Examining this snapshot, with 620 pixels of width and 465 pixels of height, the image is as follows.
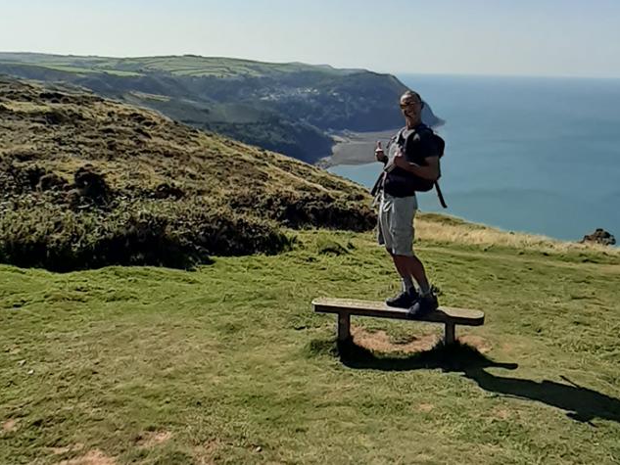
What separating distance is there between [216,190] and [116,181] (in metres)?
3.87

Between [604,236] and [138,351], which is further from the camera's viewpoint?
[604,236]

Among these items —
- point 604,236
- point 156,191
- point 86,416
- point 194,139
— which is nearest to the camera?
point 86,416

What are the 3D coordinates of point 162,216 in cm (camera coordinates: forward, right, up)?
(1273, -263, 28)

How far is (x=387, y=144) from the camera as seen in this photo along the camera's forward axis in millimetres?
6722

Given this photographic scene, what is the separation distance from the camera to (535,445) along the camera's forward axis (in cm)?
470

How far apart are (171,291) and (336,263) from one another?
3913 mm

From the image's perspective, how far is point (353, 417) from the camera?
17.3 feet

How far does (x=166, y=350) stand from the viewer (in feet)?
23.3

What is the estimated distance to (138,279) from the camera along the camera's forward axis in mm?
10342

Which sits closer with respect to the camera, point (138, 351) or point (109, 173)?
point (138, 351)

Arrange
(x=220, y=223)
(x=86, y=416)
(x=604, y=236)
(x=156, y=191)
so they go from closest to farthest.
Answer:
(x=86, y=416) < (x=220, y=223) < (x=156, y=191) < (x=604, y=236)

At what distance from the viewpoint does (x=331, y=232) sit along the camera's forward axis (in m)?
19.4

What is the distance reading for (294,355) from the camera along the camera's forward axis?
22.4 feet

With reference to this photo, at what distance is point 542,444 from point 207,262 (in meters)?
8.23

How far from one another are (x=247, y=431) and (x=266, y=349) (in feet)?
6.45

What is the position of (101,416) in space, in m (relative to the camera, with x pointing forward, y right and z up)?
(5.49, -1.58, -1.42)

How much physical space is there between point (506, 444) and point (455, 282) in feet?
24.0

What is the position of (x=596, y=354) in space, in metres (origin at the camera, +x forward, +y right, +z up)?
(7.07, 3.10, -1.33)

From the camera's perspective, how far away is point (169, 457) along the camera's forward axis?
479 centimetres

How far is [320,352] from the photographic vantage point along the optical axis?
22.4 feet

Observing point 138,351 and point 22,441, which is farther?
point 138,351

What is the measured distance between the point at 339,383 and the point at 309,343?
107 cm
